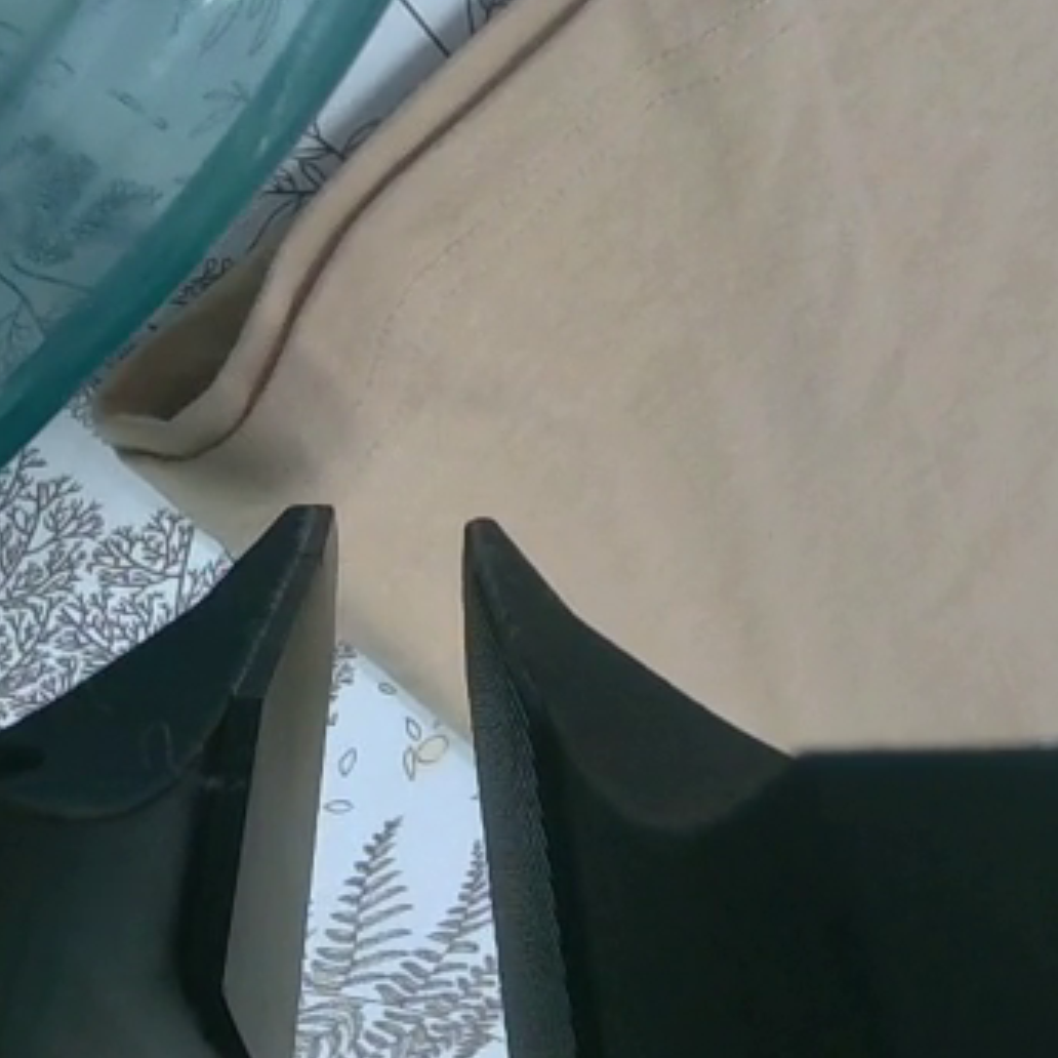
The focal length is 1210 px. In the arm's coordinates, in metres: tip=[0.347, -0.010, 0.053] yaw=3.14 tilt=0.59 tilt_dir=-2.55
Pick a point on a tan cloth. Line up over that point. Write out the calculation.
Tan cloth: pixel (887, 272)
Going straight down, the gripper lands at: (283, 414)
Error right in the image ≈ 0.124 m
Error up in the image ≈ -0.007 m (measured in the arm's xy plane; from this camera angle, the point appears above the landing spot)
Image right, in the arm's axes = (cos(yaw), sin(yaw)) = (cos(3.14), sin(3.14)) = (-1.000, 0.002)
Image up, in the arm's axes = (-sin(yaw), cos(yaw)) = (-0.002, -1.000)
Move = error right * image right + error up * image up = 0.124 * (-1.000, 0.002) + (-0.007) * (-0.002, -1.000) = (-0.124, 0.007) m
New position = tip + move = (0.347, -0.010) + (-0.124, 0.007) = (0.223, -0.003) m
Length of the move = sqrt((-0.124)^2 + 0.007^2) = 0.124 m
Lined up before the move (within 0.02 m)? 0.124 >= 0.02, so no
